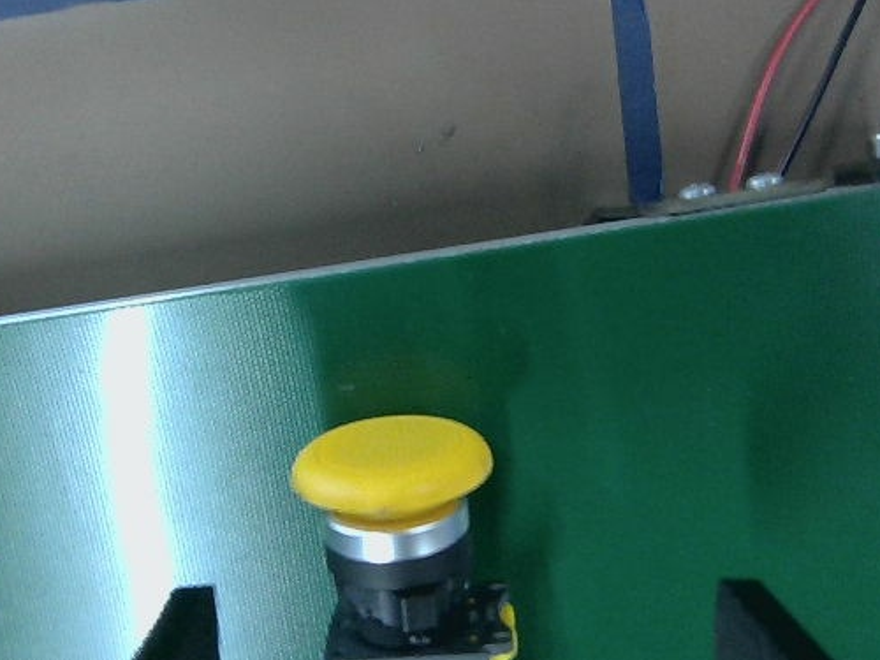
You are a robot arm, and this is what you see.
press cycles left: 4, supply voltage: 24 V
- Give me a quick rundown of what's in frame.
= A yellow mushroom-head push button with a silver collar and black body sits in front of a shiny green surface, with a blue strap, a red wire and a dark wire behind its edge and dark gripper tips at the bottom.
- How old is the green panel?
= Can't tell from a photo.
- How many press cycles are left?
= 4 press cycles.
- If the end effector wanted to touch the yellow button at (x=393, y=491), how should it shift along each of its own axes? Report lengths in cm. Count left and up and forward as positive.
= 1.3, 2.3, -0.2
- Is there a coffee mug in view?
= No, there's no coffee mug in view.
